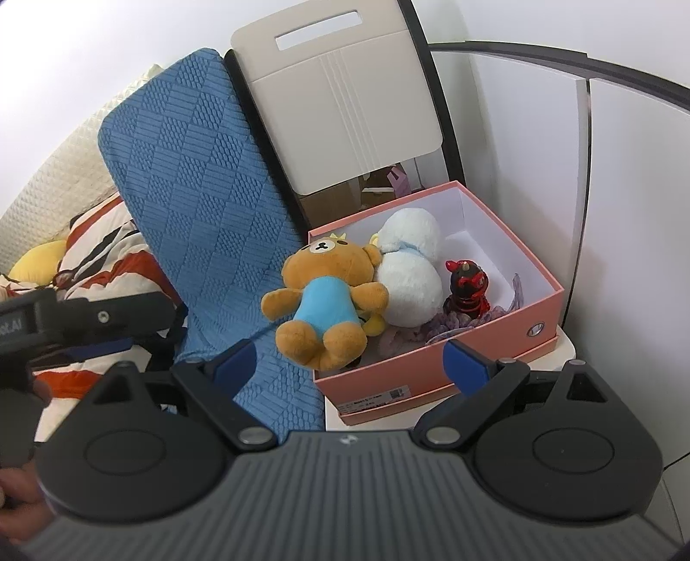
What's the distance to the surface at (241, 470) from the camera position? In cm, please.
It's 4.4 cm away.

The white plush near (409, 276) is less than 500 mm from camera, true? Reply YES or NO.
YES

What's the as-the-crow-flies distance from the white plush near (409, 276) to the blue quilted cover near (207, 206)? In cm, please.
Approximately 41.0 cm.

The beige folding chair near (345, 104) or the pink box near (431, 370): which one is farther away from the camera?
I think the beige folding chair.

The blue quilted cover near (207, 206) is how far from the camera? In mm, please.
Depth: 560 mm.

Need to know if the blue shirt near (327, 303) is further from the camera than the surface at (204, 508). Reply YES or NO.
YES

